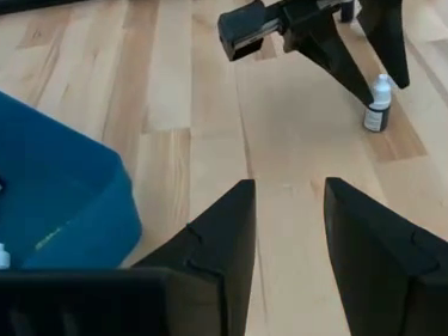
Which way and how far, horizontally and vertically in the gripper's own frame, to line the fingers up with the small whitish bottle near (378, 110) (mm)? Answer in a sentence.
The gripper should go 80 mm to the right and 30 mm down.
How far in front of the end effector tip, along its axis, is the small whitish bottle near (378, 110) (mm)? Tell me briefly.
Still 182 mm.
